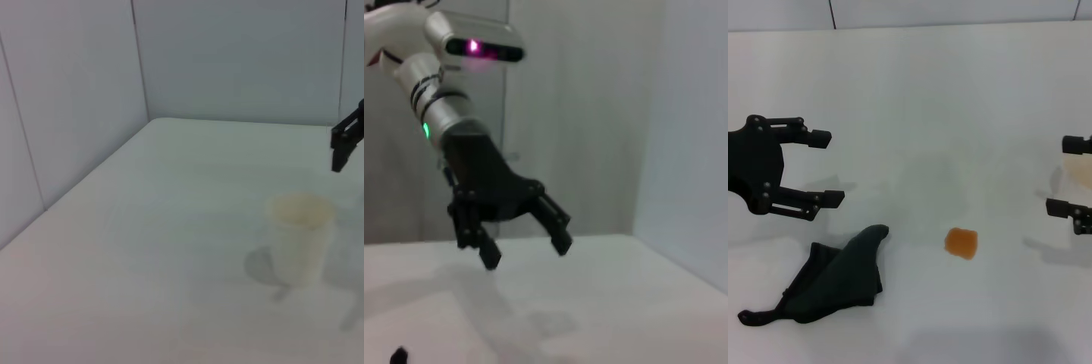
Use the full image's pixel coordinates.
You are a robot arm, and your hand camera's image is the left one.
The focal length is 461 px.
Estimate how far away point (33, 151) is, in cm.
58.7
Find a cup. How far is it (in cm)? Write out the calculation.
Location: (300, 236)
Edge pixels: (299, 192), (306, 285)
Size in the image = √((306 − 299)² + (285 − 192)²) = 93 px
True size ≈ 9.5 cm
Distance = focal length × true size ÷ size in the image = 461 × 9.5 ÷ 93 = 47.1 cm
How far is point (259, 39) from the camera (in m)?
0.814
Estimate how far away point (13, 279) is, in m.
0.488
